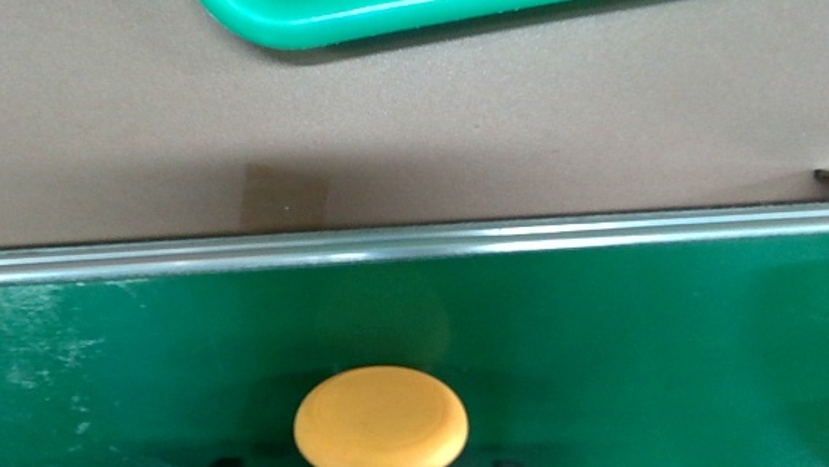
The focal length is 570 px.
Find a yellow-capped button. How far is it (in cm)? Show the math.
Pixel: (382, 425)
Edges: (295, 427), (467, 427)
Apparent size = 467 - 295 = 172 px
True size ≈ 3.8 cm
Distance from the camera = focal length * true size / apparent size = 570 * 3.8 / 172 = 12.6 cm
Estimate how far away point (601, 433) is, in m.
0.150
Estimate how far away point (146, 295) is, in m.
0.134
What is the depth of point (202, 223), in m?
0.202
